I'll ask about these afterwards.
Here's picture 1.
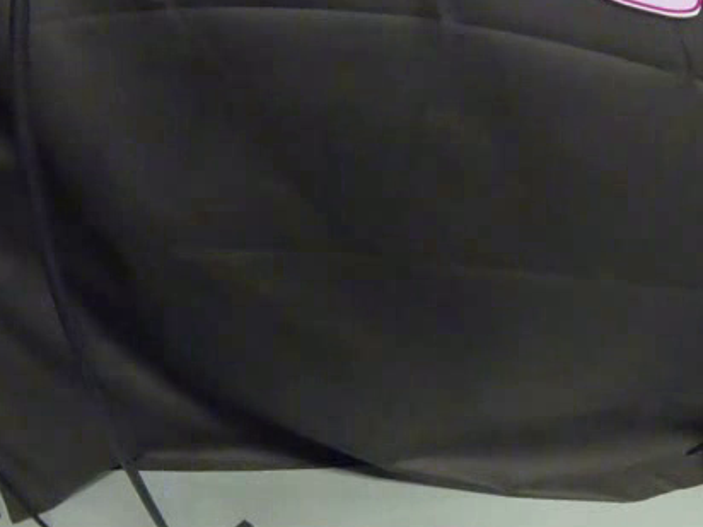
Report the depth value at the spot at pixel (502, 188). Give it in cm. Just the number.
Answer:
63.4
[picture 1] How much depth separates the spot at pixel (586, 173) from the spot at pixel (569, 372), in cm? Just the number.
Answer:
16.2
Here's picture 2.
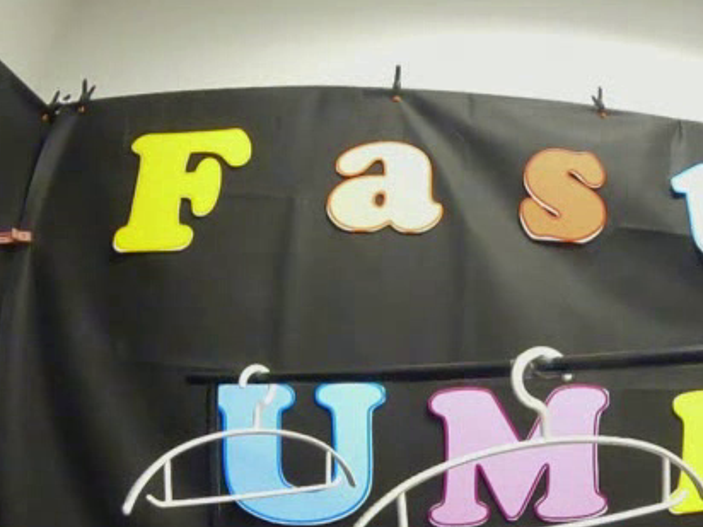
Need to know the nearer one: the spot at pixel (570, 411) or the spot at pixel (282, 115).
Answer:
spot at pixel (570, 411)
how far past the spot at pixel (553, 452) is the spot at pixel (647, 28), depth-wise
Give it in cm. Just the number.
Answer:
81.8
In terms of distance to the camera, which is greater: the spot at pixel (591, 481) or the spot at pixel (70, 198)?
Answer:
spot at pixel (70, 198)
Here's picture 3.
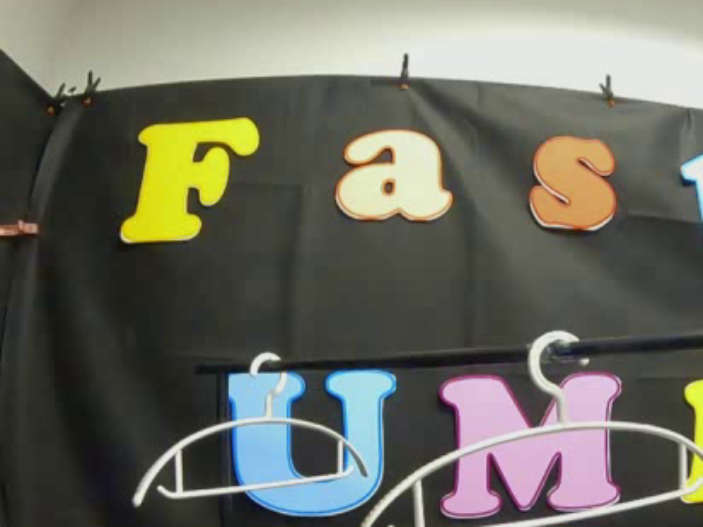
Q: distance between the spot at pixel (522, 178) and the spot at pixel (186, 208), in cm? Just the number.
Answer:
74.6
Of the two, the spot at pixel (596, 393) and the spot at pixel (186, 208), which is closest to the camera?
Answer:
spot at pixel (596, 393)
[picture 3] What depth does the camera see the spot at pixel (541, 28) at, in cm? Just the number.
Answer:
168.3
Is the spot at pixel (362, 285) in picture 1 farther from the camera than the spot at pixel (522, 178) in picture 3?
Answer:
No
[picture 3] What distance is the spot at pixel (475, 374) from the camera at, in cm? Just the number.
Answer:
96.3
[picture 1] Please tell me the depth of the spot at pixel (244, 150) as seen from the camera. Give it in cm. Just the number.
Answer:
63.2
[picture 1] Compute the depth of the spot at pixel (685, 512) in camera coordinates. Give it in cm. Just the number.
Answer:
83.1
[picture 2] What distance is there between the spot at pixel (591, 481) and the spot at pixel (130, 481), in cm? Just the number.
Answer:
89.3
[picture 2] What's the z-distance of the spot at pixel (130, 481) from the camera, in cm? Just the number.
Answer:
92.4
